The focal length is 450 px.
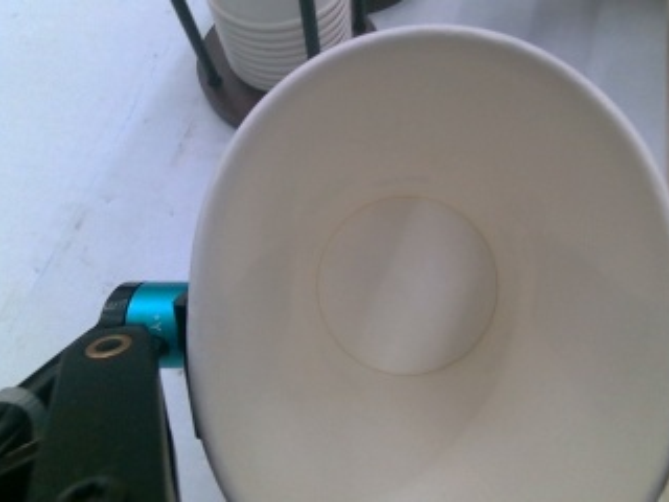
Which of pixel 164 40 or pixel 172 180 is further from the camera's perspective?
pixel 164 40

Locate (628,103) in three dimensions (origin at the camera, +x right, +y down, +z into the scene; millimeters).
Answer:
(170, -85, 247)

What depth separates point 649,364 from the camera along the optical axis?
0.223 feet

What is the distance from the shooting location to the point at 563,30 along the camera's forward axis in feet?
0.90

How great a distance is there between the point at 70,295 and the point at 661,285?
240mm

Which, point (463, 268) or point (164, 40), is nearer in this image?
point (463, 268)

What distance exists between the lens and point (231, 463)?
0.229ft

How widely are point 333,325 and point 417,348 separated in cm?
2.1

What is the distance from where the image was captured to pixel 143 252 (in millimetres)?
234

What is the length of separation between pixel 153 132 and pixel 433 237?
8.28 inches

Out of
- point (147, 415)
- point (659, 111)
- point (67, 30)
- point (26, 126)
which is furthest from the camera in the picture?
point (67, 30)

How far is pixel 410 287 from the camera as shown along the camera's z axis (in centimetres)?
11.0

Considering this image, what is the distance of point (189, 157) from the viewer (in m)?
0.25

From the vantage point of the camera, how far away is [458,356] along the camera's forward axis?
10.6cm

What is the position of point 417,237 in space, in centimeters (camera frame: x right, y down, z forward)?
(2.0, -0.3, 10.7)

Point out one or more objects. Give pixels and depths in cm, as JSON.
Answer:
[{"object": "cup", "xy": [429, 275], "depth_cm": 10.9}]

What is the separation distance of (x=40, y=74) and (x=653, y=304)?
337 millimetres

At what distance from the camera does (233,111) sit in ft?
0.82
